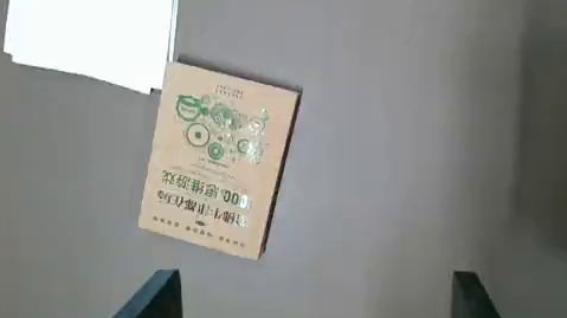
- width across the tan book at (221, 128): 17.3 cm.
